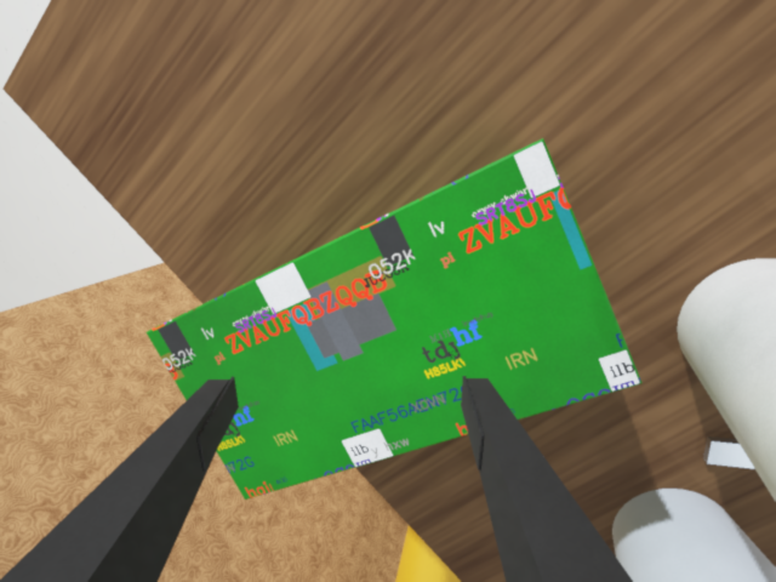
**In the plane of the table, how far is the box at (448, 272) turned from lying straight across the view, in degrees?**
About 26°

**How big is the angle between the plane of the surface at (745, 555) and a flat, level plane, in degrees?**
About 83°

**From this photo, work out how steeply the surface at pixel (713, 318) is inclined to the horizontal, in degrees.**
About 83°

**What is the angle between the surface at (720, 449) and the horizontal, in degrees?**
About 1°

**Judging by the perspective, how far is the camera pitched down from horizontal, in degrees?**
About 70°

